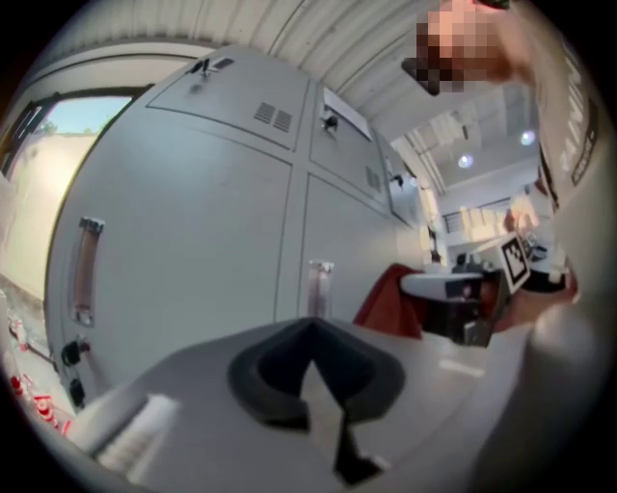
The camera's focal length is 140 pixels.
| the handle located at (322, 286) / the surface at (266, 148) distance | 0.225 meters |
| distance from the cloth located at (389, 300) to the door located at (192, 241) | 0.219 meters |
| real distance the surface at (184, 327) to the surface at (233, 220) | 0.126 meters |
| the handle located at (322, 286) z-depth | 0.207 meters |
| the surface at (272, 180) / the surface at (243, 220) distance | 0.074 meters |
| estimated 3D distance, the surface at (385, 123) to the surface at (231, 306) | 1.849 meters |
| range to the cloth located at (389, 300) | 0.142 meters |
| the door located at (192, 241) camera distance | 0.125 meters |
